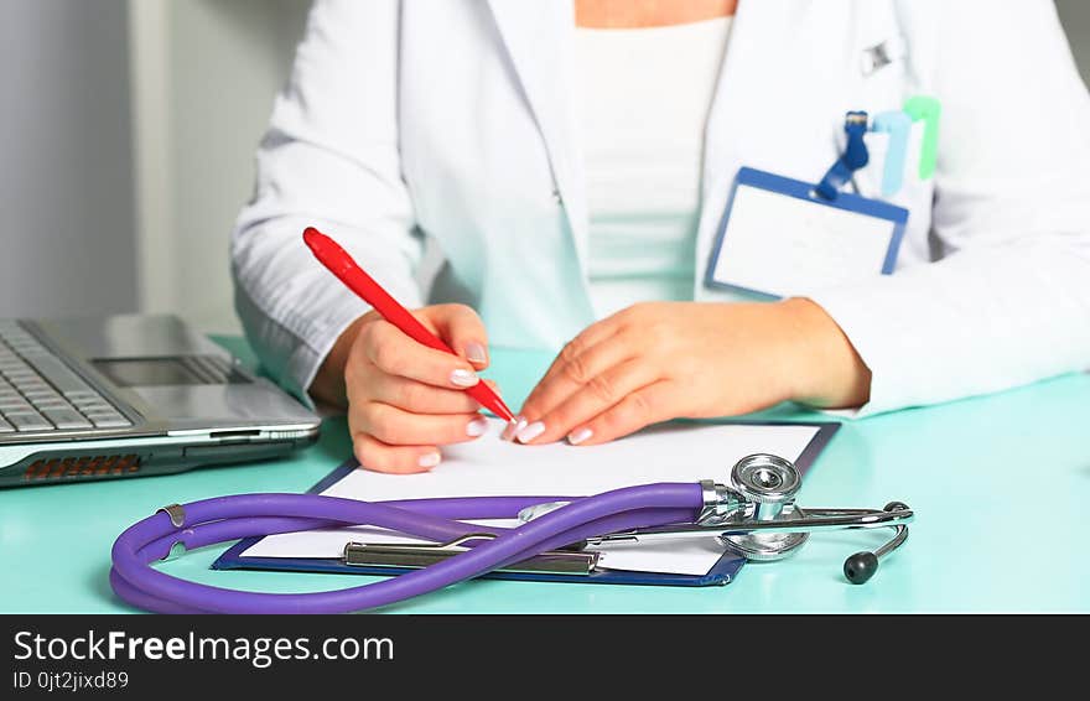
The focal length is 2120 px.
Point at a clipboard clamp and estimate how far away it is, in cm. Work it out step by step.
Pixel: (456, 548)
Edge pixels: (344, 550), (597, 562)
Apparent size = √((597 - 344)² + (562 - 550)²) = 253 px
Real size ≈ 10.5 cm
Distance = focal length · real size / apparent size = 2120 · 10.5 / 253 = 88.0 cm
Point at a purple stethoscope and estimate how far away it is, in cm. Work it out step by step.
Pixel: (476, 546)
Edge pixels: (117, 559), (909, 509)
Apparent size = √((909 - 117)² + (559 - 509)²) = 794 px
Real size ≈ 33.2 cm
Distance = focal length · real size / apparent size = 2120 · 33.2 / 794 = 88.6 cm
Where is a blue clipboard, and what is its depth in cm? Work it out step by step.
Pixel: (598, 575)
Edge pixels: (212, 565), (816, 456)
Apparent size = √((816 - 212)² + (565 - 456)²) = 614 px
Real size ≈ 25.9 cm
Distance = focal length · real size / apparent size = 2120 · 25.9 / 614 = 89.4 cm
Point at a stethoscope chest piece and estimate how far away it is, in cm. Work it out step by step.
Pixel: (767, 505)
Edge pixels: (766, 561), (767, 453)
Apparent size = √((767 - 766)² + (561 - 453)²) = 108 px
Real size ≈ 4.5 cm
Distance = focal length · real size / apparent size = 2120 · 4.5 / 108 = 88.3 cm
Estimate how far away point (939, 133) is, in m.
1.342
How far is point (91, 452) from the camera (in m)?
1.006
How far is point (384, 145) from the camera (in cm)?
143.0
